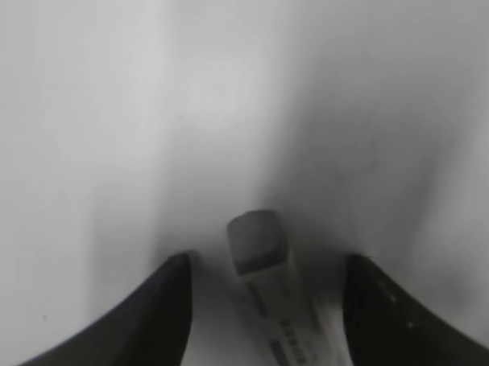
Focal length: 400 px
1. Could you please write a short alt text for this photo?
A blurry, greyish close-up of a slim rod-like object with a dark end between two dark gripper fingers.
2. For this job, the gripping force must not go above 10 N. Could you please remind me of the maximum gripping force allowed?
10 N
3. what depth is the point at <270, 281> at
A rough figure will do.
approx. 12 cm
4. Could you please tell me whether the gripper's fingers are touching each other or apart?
The two fingers are apart, with a gap between them.
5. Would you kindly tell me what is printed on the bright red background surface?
The background is pale grey, not red, and no print is visible.
